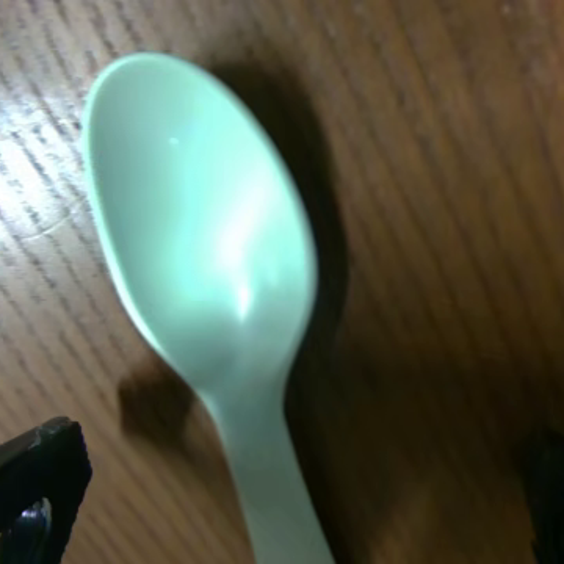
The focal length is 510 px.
how far ahead along the gripper direction is the white utensil handle at pixel column 284, row 527
6 millimetres.
Distance and direction, both horizontal and vertical, from the gripper's aim to the pale green spoon at pixel column 201, row 218?
A) 15 millimetres left, 47 millimetres up B) 15 millimetres left, 47 millimetres down
A
Hey, is the hand aimed at the white utensil handle at pixel column 284, row 527 to within about 50 millimetres?
A) No B) Yes
B
